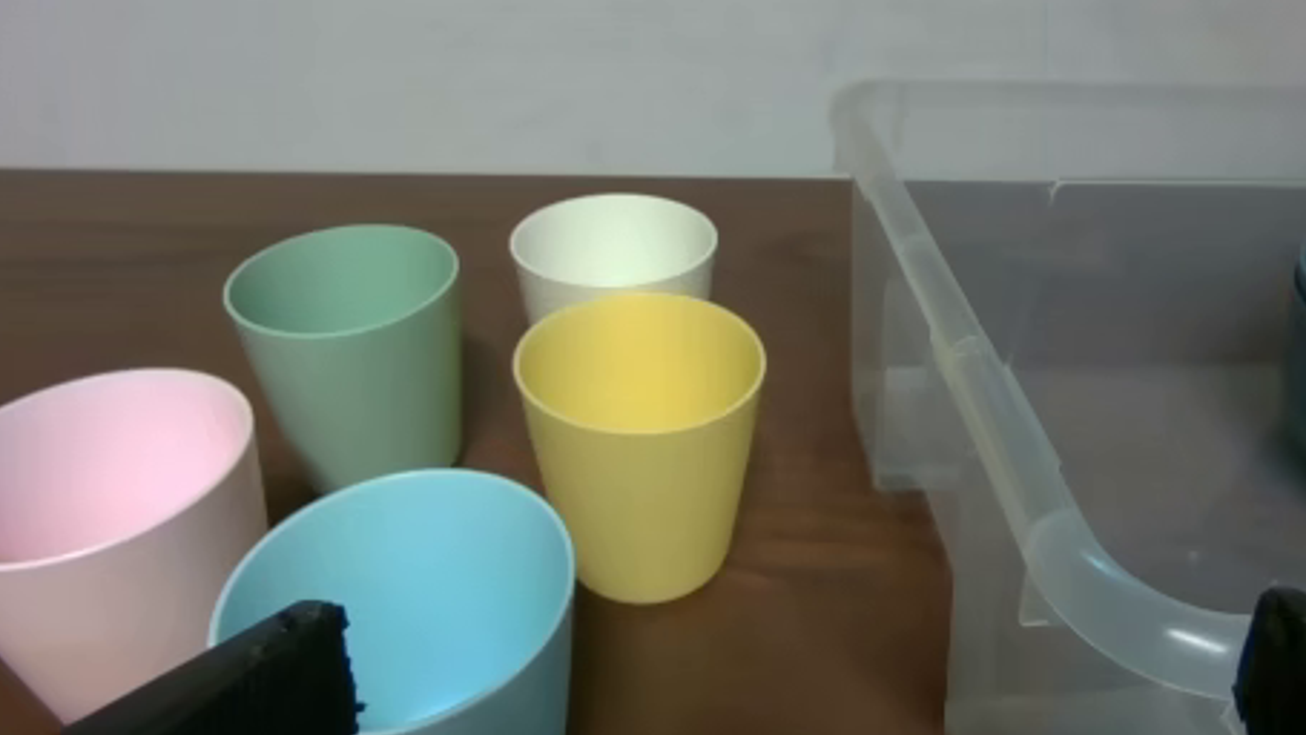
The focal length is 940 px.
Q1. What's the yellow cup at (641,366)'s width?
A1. It's about 2.5 in across.

